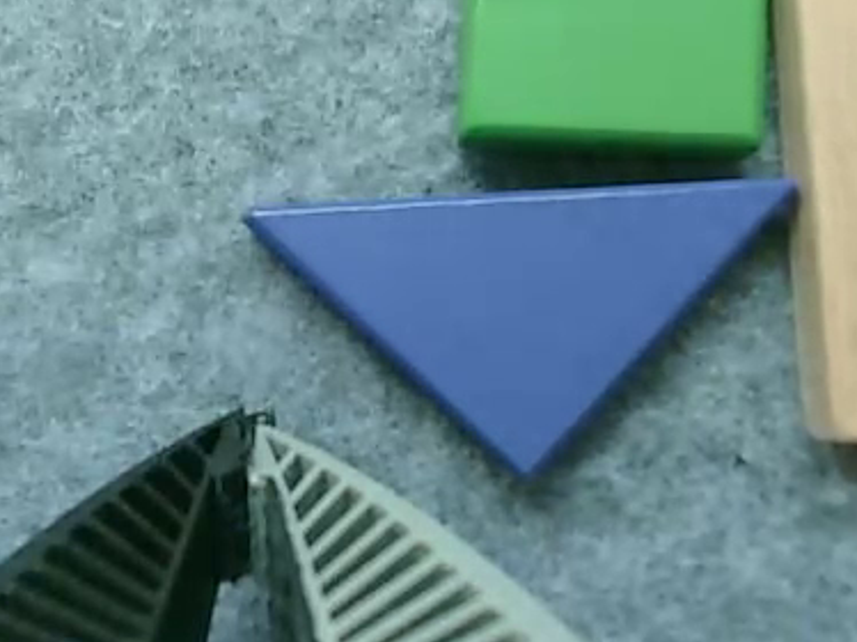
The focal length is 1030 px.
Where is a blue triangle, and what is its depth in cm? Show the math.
Pixel: (519, 301)
Edges: (520, 192), (537, 469)
Span in pixels = √((537 − 520)² + (469 − 192)²) = 278 px
Real span ≈ 3.1 cm
Distance = focal length × real span ÷ span in pixels = 1030 × 3.1 ÷ 278 = 11.5 cm
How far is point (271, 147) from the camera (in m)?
0.130
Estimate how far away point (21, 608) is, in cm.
9.2
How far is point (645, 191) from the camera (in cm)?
11.6
